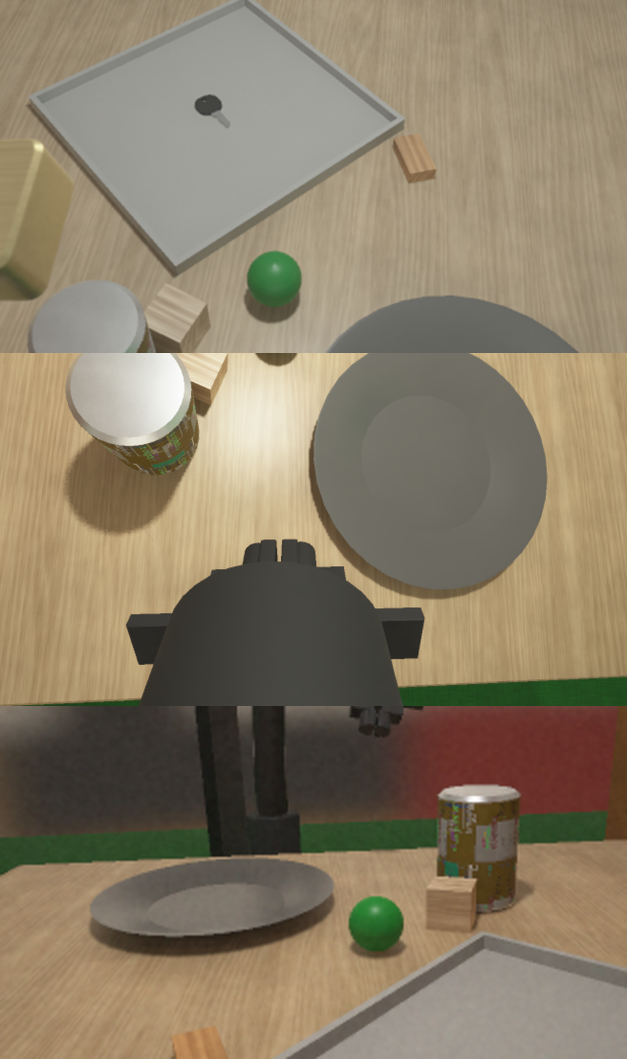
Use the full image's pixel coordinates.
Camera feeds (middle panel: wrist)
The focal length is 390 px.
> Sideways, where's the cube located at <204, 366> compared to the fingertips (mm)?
left by 68 mm
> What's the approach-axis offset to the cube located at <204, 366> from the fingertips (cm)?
18.3 cm
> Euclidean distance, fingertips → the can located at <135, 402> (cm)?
13.4 cm
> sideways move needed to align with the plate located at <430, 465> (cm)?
right by 14.3 cm
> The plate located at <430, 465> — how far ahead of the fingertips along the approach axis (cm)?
20.0 cm
